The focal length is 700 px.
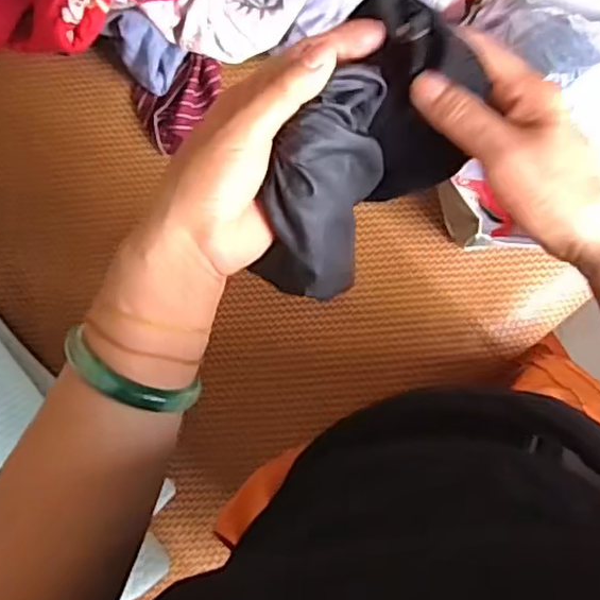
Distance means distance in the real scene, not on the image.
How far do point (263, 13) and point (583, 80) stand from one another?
358mm

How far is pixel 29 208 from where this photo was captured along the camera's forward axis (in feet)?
2.96

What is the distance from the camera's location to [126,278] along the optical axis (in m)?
0.34

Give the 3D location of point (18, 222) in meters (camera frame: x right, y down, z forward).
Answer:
(-0.357, -0.105, 0.902)

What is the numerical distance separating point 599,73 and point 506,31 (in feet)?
0.35

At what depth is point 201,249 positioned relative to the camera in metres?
0.34

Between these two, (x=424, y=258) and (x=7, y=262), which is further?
(x=7, y=262)

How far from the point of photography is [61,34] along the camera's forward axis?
0.77 meters

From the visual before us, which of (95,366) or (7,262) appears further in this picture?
(7,262)

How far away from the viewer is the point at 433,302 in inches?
32.78

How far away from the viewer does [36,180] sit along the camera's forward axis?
0.90 m

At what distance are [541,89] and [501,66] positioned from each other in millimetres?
23

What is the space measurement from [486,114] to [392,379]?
0.56 meters

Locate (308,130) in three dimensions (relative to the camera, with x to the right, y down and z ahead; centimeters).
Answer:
(0.4, -8.1, 32.0)

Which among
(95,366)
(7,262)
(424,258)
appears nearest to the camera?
(95,366)

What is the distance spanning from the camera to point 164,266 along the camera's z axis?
1.096ft

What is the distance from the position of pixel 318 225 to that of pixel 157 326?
9.1cm

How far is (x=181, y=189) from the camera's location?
317mm

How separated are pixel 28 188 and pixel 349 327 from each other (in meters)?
0.45

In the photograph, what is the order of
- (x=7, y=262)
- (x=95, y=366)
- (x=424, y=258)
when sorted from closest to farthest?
(x=95, y=366) → (x=424, y=258) → (x=7, y=262)

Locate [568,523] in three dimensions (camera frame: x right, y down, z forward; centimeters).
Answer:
(10.0, 8.0, 26.6)

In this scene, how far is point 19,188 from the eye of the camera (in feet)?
2.92
